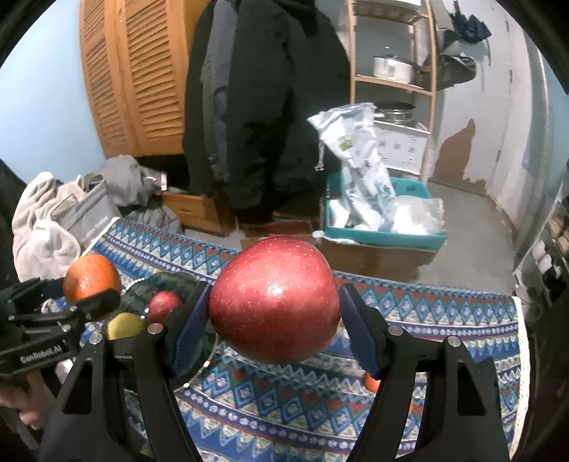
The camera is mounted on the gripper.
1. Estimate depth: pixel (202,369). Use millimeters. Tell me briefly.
Somewhere near 236 mm.
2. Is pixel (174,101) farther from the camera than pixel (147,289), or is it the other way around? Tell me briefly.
That's pixel (174,101).
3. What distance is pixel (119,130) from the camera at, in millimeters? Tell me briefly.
It's about 789 mm away.
